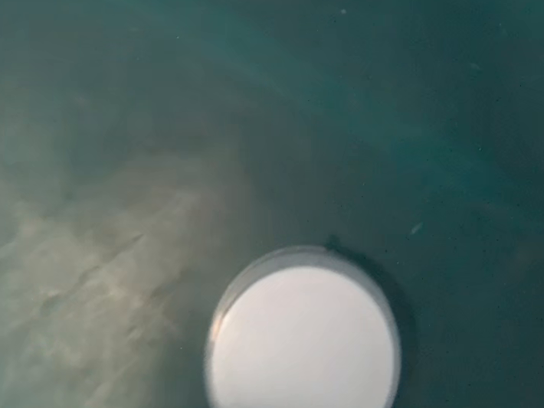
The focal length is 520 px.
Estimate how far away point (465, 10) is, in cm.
12.4
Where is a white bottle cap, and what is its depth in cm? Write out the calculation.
Pixel: (303, 357)
Edges: (204, 359), (401, 359)
Span in pixels = 401 - 204 = 197 px
Physical span ≈ 4.1 cm
Depth = focal length · physical span / span in pixels = 520 · 4.1 / 197 = 10.8 cm
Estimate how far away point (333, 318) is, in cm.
10.8
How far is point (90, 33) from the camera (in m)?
0.114
